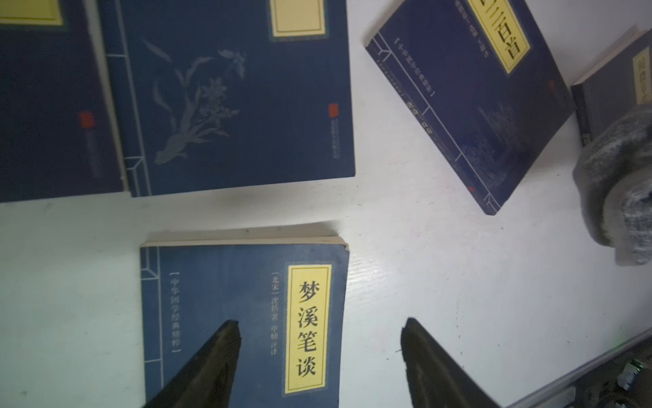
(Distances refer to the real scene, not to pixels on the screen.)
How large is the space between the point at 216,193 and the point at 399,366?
0.22 m

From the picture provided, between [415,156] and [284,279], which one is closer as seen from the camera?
[284,279]

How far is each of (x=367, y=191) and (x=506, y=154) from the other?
0.15 meters

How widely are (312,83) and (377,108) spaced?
58 mm

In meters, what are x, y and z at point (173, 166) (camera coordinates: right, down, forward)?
(-0.089, -0.020, 0.135)

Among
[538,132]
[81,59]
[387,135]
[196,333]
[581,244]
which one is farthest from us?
[581,244]

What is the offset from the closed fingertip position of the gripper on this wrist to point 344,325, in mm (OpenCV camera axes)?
(18, 48, 98)

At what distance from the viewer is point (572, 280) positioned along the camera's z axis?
288 millimetres

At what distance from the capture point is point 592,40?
0.24 meters

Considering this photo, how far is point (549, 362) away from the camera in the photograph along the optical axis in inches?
11.53

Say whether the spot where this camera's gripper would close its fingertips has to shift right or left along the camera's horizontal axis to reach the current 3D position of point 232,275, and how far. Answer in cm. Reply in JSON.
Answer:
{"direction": "left", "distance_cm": 6.1}

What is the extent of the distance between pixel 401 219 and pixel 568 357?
1.117 ft

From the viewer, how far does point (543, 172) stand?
0.24 metres

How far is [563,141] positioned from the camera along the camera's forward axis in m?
0.25

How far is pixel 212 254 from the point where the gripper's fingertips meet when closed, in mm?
91

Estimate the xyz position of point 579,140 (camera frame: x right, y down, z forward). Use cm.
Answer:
(28.8, -6.4, 25.5)

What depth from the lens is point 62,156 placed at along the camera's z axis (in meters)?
0.12

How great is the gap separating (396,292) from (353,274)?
0.153 ft

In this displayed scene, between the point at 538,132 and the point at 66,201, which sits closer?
the point at 66,201

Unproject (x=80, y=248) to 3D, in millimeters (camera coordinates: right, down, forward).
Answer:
(-144, 26, 135)

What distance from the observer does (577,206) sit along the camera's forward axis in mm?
272

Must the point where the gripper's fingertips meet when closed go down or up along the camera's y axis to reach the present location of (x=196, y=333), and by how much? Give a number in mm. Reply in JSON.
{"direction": "down", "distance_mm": 33}

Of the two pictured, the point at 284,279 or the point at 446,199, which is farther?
the point at 446,199

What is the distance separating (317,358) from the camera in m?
0.18

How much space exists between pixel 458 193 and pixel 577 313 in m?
0.27

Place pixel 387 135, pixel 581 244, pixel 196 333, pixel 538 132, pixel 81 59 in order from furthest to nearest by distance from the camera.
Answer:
1. pixel 581 244
2. pixel 538 132
3. pixel 387 135
4. pixel 196 333
5. pixel 81 59

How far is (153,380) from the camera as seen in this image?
5.94 inches
